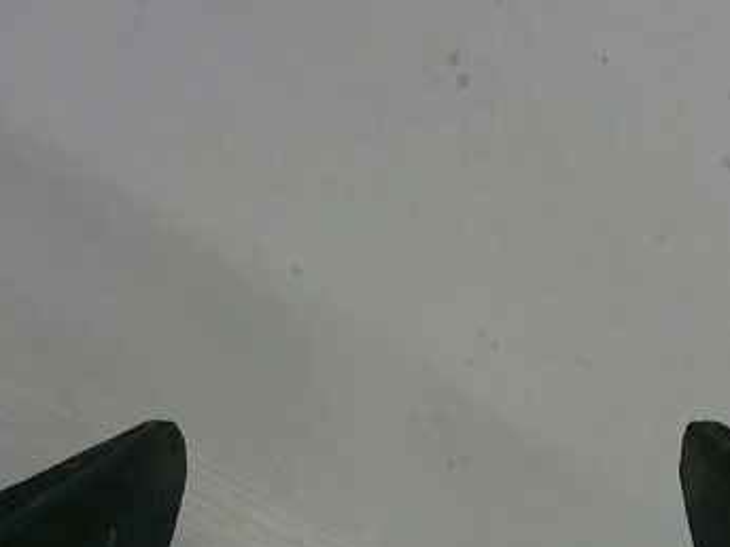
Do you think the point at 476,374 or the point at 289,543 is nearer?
the point at 289,543

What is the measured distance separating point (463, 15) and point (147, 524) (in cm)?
33.3

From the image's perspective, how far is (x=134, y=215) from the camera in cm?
31.7

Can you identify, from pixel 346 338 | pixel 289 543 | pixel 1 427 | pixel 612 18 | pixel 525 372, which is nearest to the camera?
pixel 1 427

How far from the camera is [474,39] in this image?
411mm

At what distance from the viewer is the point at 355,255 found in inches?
13.76

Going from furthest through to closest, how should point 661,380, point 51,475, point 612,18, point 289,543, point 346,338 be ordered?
point 612,18
point 661,380
point 346,338
point 289,543
point 51,475

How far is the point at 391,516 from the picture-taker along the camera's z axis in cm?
32.2

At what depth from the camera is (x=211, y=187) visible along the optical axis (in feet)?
1.091

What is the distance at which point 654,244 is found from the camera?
1.389 ft

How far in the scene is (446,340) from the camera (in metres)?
0.355

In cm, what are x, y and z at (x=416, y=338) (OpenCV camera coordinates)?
(2.2, 2.8, 35.0)

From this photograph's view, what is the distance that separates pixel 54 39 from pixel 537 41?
23.0cm

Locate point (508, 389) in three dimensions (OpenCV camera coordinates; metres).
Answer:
(0.064, 0.051, 0.361)

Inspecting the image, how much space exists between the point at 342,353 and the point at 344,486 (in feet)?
0.174

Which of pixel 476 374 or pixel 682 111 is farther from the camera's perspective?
pixel 682 111

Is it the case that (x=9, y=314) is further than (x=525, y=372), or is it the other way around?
(x=525, y=372)

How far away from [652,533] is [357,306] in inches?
7.11

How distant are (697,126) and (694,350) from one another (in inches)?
5.33

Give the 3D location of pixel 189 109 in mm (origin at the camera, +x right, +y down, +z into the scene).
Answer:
(-67, -63, 339)

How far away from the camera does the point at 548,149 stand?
41.1cm

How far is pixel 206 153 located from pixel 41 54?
0.066 m

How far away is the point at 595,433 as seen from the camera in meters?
0.374
